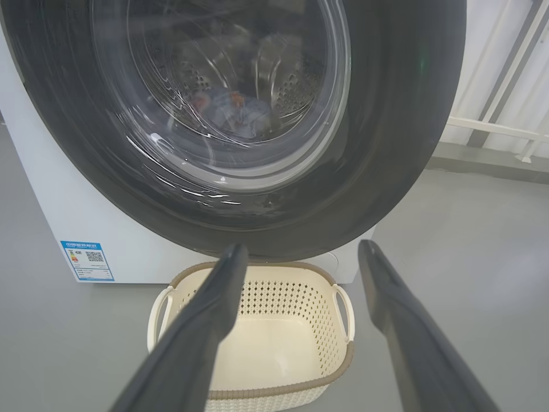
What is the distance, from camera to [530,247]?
2.701ft

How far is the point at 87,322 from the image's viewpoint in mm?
548

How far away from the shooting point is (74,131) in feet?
1.213

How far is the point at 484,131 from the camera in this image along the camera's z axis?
134.1 centimetres

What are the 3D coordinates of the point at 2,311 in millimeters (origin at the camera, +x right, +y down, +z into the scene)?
(-495, 193, 548)

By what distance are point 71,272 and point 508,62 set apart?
1.769m

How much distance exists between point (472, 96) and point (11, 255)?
174.9cm

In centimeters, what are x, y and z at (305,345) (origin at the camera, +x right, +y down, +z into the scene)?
(5.8, 26.5, 52.9)

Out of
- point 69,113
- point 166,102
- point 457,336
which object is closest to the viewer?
point 69,113

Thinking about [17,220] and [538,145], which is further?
[538,145]

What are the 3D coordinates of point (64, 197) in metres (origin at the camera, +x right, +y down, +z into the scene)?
(-0.318, -0.013, 0.457)

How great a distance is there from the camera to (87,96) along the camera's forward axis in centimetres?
35.9

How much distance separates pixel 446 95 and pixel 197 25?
13.07 inches

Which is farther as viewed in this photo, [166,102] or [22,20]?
[166,102]

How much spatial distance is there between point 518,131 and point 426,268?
1150 mm

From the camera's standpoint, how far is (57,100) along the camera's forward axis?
34.0cm

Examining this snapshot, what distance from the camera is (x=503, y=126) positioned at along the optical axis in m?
1.290

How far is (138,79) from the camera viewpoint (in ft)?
1.293

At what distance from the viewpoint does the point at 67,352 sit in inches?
19.83

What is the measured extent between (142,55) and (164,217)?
0.223m

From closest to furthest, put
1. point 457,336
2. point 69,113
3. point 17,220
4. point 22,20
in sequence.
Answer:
1. point 22,20
2. point 69,113
3. point 457,336
4. point 17,220

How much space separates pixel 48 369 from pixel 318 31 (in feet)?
2.142

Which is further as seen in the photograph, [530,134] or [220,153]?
[530,134]
